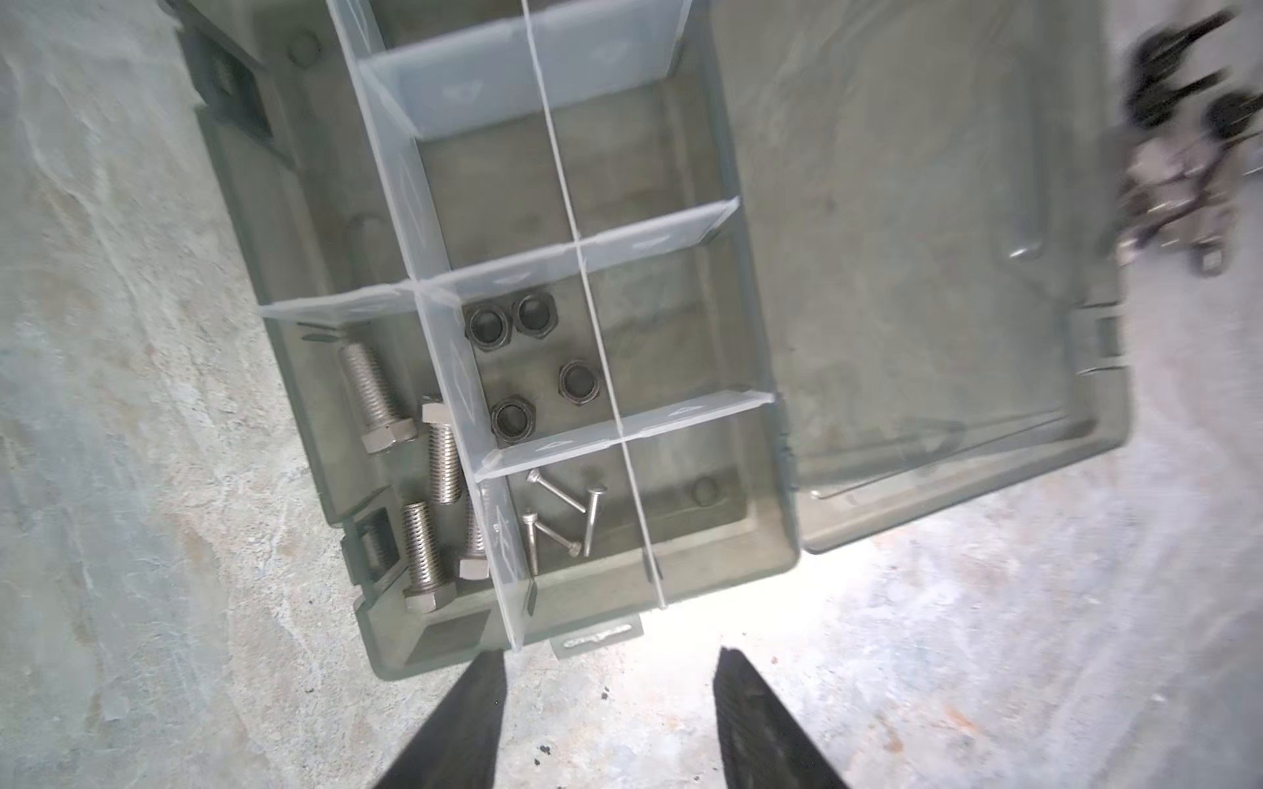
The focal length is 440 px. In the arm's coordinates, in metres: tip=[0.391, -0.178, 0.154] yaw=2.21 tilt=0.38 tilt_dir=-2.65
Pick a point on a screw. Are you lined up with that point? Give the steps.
Screw: pixel (594, 491)
Spot straight below the gripper: (595, 492)
Offset right in the picture ≈ -0.001 m
Offset up in the picture ≈ 0.001 m
Picture right, in the arm's axes = (cos(yaw), sin(yaw)) = (cos(2.21), sin(2.21)) = (-0.597, 0.803)
Picture up, in the arm's axes = (-sin(yaw), cos(yaw)) = (-0.803, -0.597)
Move = offset right × picture right + offset up × picture up = -0.001 × (-0.597, 0.803) + 0.001 × (-0.803, -0.597) = (0.000, -0.001) m
Target = tip + move = (0.391, -0.178) + (0.000, -0.001) = (0.391, -0.179) m
Distance to move = √(0.000² + (-0.001)²) = 0.001 m
Lined up (within 0.02 m)? 0.001 < 0.02, so yes
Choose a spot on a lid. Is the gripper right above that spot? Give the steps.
Lid: pixel (918, 119)
Spot straight below the gripper: (595, 492)
Offset right in the picture ≈ 0.163 m
Offset up in the picture ≈ 0.177 m
Picture right, in the arm's axes = (cos(yaw), sin(yaw)) = (cos(2.21), sin(2.21)) = (-0.597, 0.803)
Picture up, in the arm's axes = (-sin(yaw), cos(yaw)) = (-0.803, -0.597)
Move = offset right × picture right + offset up × picture up = 0.163 × (-0.597, 0.803) + 0.177 × (-0.803, -0.597) = (-0.239, 0.025) m
Target = tip + move = (0.391, -0.178) + (-0.239, 0.025) = (0.152, -0.153) m
Distance to move = √((-0.239)² + 0.025²) = 0.240 m
Lined up (within 0.02 m)? 0.240 ≥ 0.02, so no
